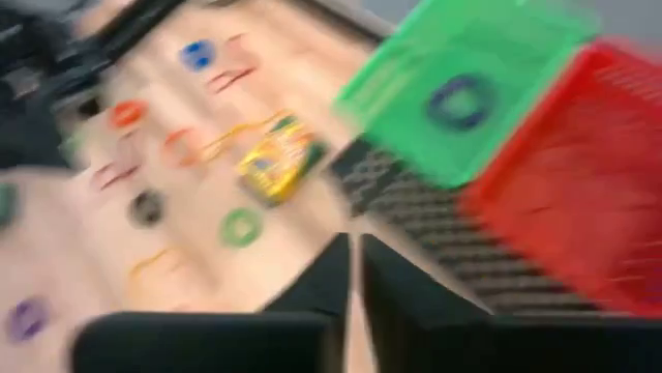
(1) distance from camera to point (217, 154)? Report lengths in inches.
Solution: 19.4 in.
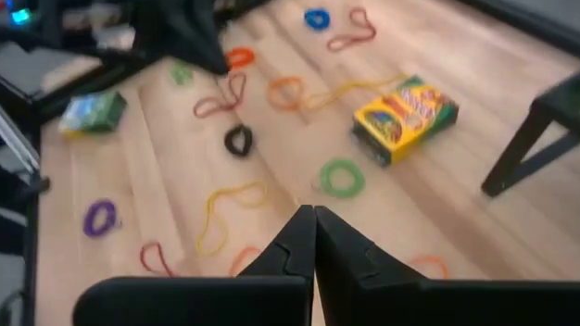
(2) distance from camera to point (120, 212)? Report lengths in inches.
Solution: 16.1 in.
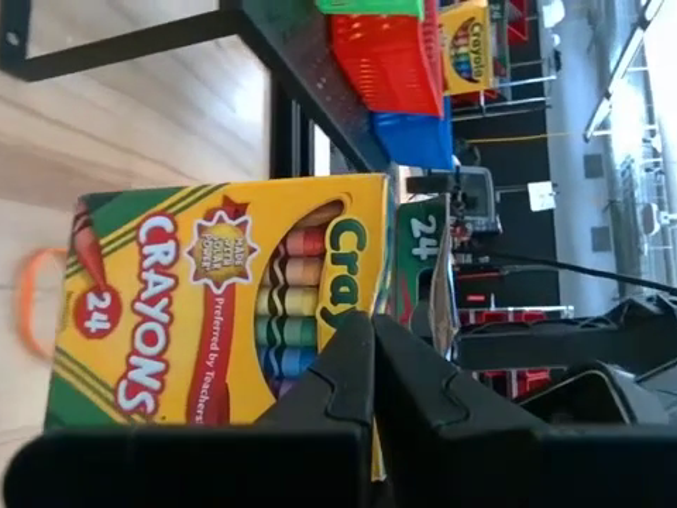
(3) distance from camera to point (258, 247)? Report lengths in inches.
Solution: 5.2 in.
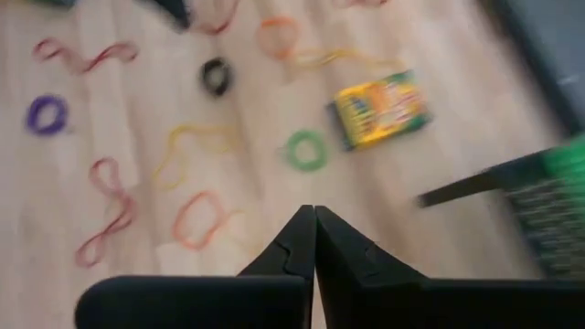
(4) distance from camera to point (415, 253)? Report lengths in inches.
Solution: 13.2 in.
